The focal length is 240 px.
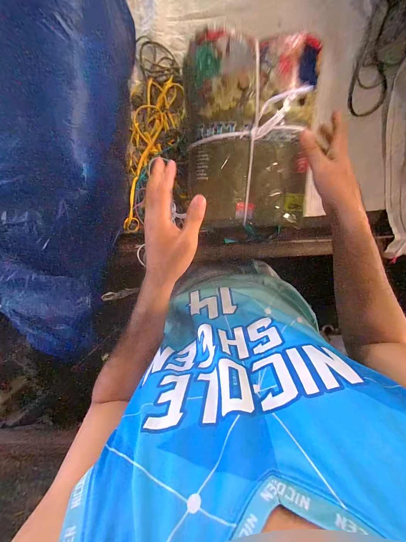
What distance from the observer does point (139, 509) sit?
6.69 inches

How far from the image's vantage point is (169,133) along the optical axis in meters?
0.49

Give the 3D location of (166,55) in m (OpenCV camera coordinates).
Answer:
(-0.072, -0.427, 0.473)

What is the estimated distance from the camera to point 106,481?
0.19 meters

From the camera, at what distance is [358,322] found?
0.38m

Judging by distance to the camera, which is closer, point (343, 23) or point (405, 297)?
point (343, 23)

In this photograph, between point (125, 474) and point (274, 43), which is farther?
point (274, 43)

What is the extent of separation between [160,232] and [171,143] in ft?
0.93

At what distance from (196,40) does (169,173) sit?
0.21 meters

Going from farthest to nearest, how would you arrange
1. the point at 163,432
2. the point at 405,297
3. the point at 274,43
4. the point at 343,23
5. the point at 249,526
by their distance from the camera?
1. the point at 405,297
2. the point at 343,23
3. the point at 274,43
4. the point at 163,432
5. the point at 249,526

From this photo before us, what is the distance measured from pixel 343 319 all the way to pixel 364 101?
0.44 m

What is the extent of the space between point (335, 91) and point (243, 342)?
52.3 centimetres

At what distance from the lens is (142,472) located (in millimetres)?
189

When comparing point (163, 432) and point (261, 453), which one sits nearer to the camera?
point (261, 453)

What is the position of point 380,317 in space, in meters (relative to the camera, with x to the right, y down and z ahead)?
(0.265, 0.070, 0.357)

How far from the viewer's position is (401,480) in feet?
0.52

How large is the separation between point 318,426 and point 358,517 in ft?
0.18

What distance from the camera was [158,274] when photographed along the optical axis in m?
0.32

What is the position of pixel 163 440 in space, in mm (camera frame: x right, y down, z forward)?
(-35, 149, 210)

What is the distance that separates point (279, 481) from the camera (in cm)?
16.2

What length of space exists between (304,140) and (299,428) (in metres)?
0.37

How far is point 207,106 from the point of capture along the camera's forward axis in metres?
0.36

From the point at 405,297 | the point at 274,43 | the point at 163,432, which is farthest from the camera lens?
the point at 405,297
